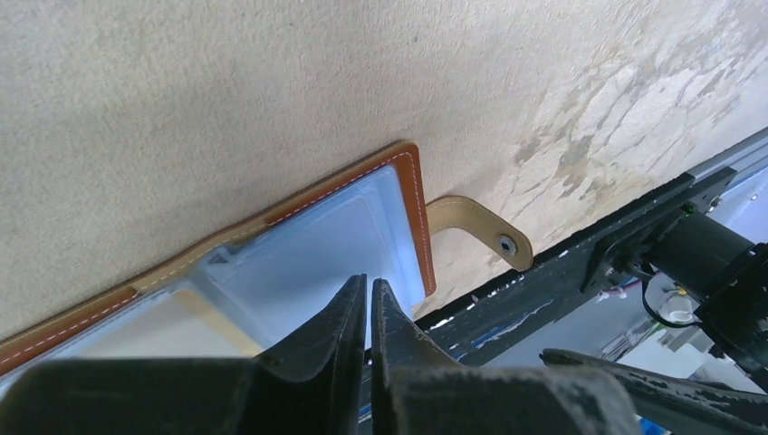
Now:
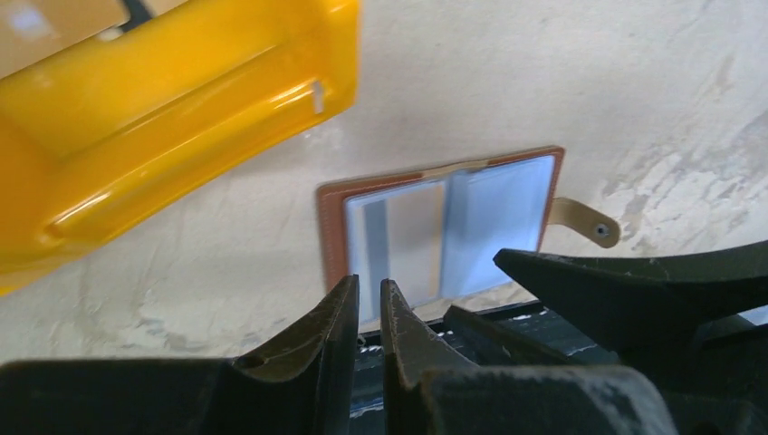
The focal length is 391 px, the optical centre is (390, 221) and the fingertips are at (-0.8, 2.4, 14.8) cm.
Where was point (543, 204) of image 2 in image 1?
[409, 225]
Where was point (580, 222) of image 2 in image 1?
[481, 228]
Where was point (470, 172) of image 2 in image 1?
[236, 249]
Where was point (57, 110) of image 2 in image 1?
out of view
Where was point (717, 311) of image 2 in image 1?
out of view
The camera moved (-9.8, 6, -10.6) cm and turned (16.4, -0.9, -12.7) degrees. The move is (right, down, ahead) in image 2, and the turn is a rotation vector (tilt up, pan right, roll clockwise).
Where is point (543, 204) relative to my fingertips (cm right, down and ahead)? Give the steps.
In image 1: (409, 225)
Lens distortion: small
Without the rotation = (409, 225) rotated by (-16.4, 0.9, 12.7) degrees = (402, 345)
Disparity in x = 402 - 543 = -141 px
Pixels from centre = 402 - 390 = 12 px
Depth = (focal length × move right - pixels from centre × move ahead) / disparity = (391 × (-9.8) - 12 × (-10.6)) / (-141) = (-3831.8 - (-127.2)) / (-141) = -3704.6 / (-141) = 26.3 cm
Right of the camera ≈ 10.4 cm
Down from the camera ≈ -1.1 cm
Offset = (right, down, depth) - fingertips = (10.4, -1.1, 26.3) - (-0.8, 2.4, 14.8) = (11.2, -3.5, 11.5) cm
Between the fingers? no
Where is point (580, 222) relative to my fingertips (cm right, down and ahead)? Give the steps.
In image 1: (481, 228)
Lens distortion: small
Without the rotation = (481, 228) rotated by (-16.4, 0.9, 12.7) degrees = (476, 365)
Disparity in y = 365 - 222 = 143 px
Pixels from centre = 365 - 221 = 144 px
Depth = (focal length × move down - pixels from centre × move ahead) / disparity = (391 × 6 - 144 × (-10.6)) / 143 = (2346 - (-1526.4)) / 143 = 3872.4 / 143 = 27.1 cm
Right of the camera ≈ 13.4 cm
Down from the camera ≈ 0.1 cm
Offset = (right, down, depth) - fingertips = (13.4, 0.1, 27.1) - (-0.8, 2.4, 14.8) = (14.2, -2.3, 12.3) cm
Between the fingers? no
